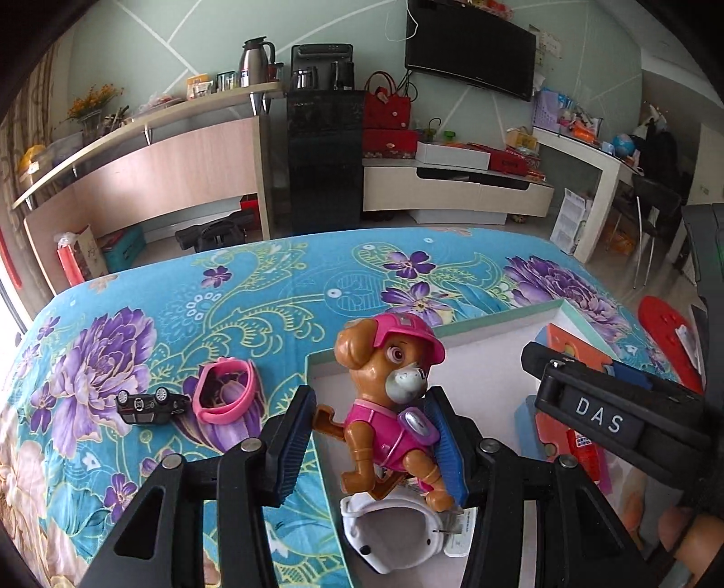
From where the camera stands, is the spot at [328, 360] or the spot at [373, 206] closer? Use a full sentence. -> Comparing how far the spot at [328, 360] and the spot at [373, 206] are from the camera, the nearer is the spot at [328, 360].
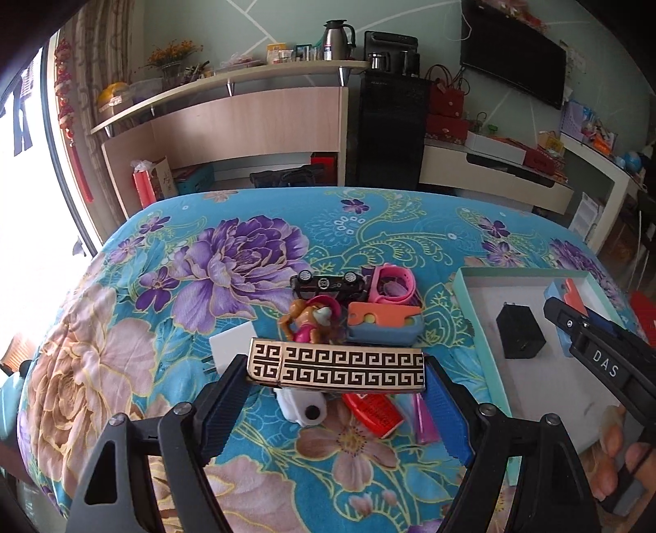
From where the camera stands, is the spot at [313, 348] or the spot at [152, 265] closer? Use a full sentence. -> Comparing how far the spot at [313, 348] and the spot at [152, 265] are from the camera, the nearer is the spot at [313, 348].
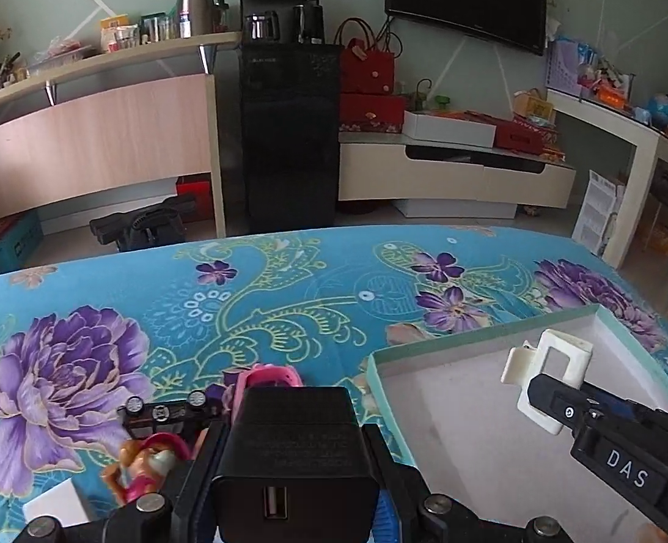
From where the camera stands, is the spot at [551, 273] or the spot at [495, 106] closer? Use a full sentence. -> Comparing how far the spot at [551, 273] and the spot at [495, 106] are from the camera, the nearer is the spot at [551, 273].
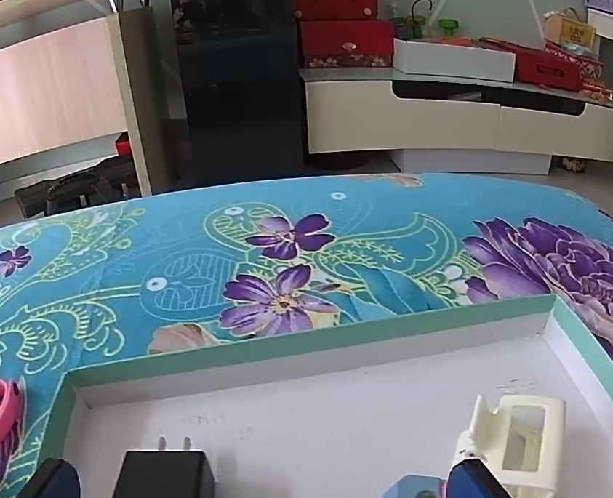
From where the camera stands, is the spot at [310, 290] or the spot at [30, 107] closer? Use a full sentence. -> Comparing how far the spot at [310, 290] and the spot at [30, 107] are from the camera, the nearer is the spot at [310, 290].
